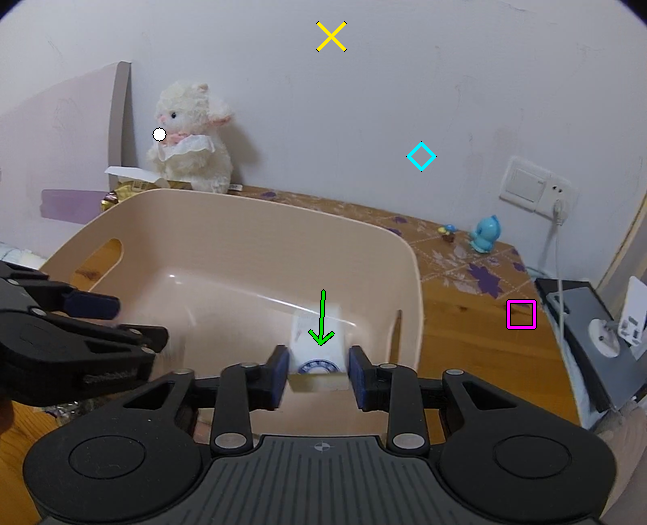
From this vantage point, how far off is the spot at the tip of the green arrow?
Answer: Around 13.8 cm
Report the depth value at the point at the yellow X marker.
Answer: Around 37.1 cm
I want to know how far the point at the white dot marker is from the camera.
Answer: Around 42.2 cm
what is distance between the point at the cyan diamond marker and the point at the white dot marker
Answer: Around 46.4 cm
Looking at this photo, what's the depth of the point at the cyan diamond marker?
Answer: Around 48.1 cm
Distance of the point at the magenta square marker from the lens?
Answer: Around 37.7 cm
